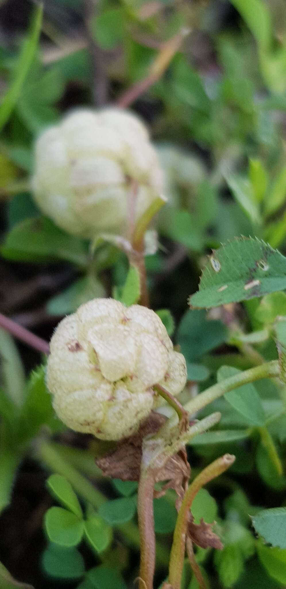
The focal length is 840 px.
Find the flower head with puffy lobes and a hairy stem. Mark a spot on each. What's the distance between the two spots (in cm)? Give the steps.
Flower head with puffy lobes: at (111, 367), depth ~ 7.5 cm
Hairy stem: at (232, 384), depth ~ 8.1 cm
Difference across the image ~ 1.2 cm
Depth difference = 8.1 - 7.5 = 0.6 cm
Distance = sqrt(difference across the image**2 + depth difference**2) = sqrt(1.2**2 + 0.6**2) = 1.3 cm
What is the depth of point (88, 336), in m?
0.076
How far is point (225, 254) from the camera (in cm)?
8.2
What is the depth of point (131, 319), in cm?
7.7
